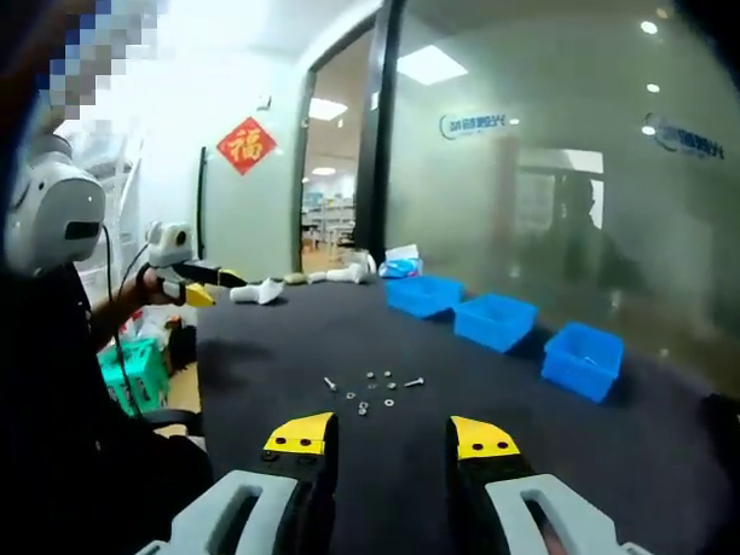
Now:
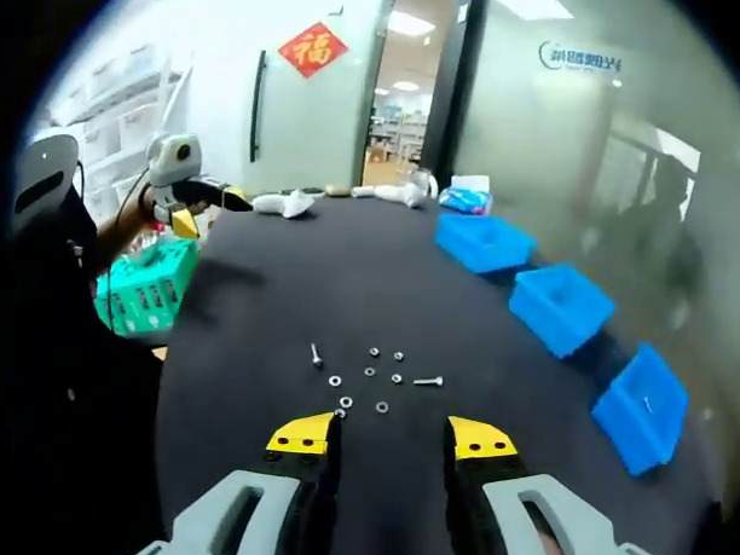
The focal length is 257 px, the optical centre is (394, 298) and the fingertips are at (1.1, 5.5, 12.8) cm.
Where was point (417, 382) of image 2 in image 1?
[406, 385]
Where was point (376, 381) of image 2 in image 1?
[378, 390]
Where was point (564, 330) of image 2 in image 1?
[502, 333]
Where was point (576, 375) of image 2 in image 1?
[521, 360]
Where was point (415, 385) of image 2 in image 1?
[405, 387]
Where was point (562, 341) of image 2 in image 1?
[503, 341]
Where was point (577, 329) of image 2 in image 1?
[512, 329]
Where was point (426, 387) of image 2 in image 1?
[413, 387]
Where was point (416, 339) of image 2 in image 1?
[394, 364]
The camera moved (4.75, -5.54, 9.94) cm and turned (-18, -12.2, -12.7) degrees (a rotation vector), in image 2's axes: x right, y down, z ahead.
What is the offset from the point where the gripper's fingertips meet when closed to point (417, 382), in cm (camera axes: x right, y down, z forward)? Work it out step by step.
Same point in image 1: (406, 385)
Lens distortion: small
With the camera's turn undone = (406, 385) rotated by (18, 12.2, 12.7) degrees = (450, 309)
Parallax in y = 309 - 382 = -73 px
Pixels from centre = 309 - 298 = 11 px
Depth = (focal length × move down - pixels from centre × move ahead) / parallax = (257 × (-5.54) - 11 × 9.94) / (-73) = (-1423.78 - 109.34) / (-73) = -1533.12 / (-73) = 21.0 cm
Right of the camera ≈ 2.0 cm
Down from the camera ≈ 7.2 cm
Offset = (right, down, depth) - fingertips = (2.0, 7.2, 21.0) - (1.1, 5.5, 12.8) = (0.9, 1.7, 8.2) cm
Between the fingers? no
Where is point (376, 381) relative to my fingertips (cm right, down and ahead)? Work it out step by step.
Same point in image 1: (378, 390)
Lens distortion: small
With the camera's turn undone = (378, 390) rotated by (18, 12.2, 12.7) degrees = (422, 307)
Parallax in y = 307 - 381 = -74 px
Pixels from centre = 307 - 298 = 9 px
Depth = (focal length × move down - pixels from centre × move ahead) / parallax = (257 × (-5.54) - 9 × 9.94) / (-74) = (-1423.78 - 89.46) / (-74) = -1513.24 / (-74) = 20.4 cm
Right of the camera ≈ -1.5 cm
Down from the camera ≈ 6.9 cm
Offset = (right, down, depth) - fingertips = (-1.5, 6.9, 20.4) - (1.1, 5.5, 12.8) = (-2.6, 1.4, 7.6) cm
Between the fingers? no
